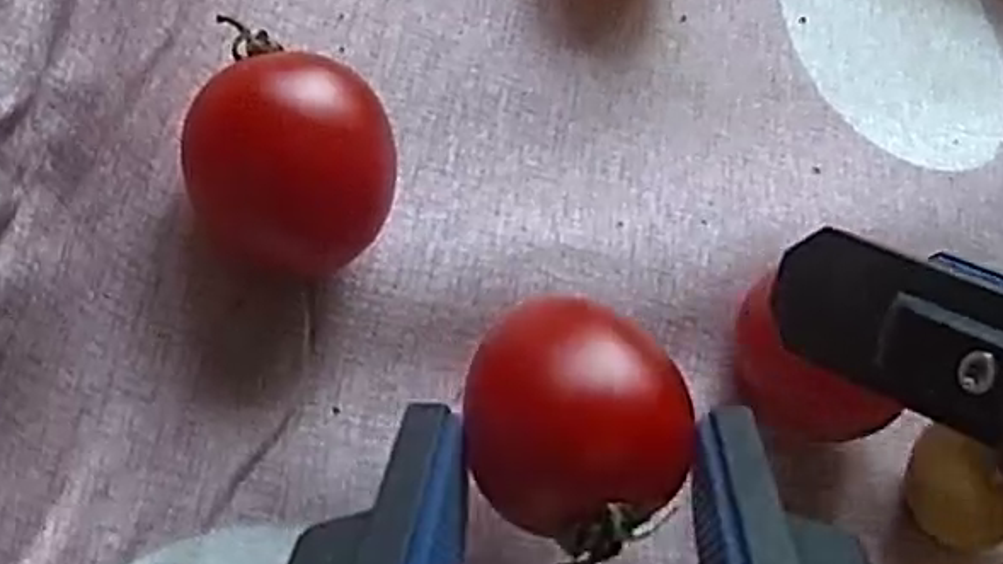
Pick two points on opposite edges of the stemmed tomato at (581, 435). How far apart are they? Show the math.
Physical size ~ 2.7 cm
Edges: (526, 300), (612, 510)
Size in the image = sqrt((612 - 526)**2 + (510 - 300)**2) = 227 px
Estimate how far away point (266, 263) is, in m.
0.124
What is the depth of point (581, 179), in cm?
16.5
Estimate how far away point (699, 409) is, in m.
0.154
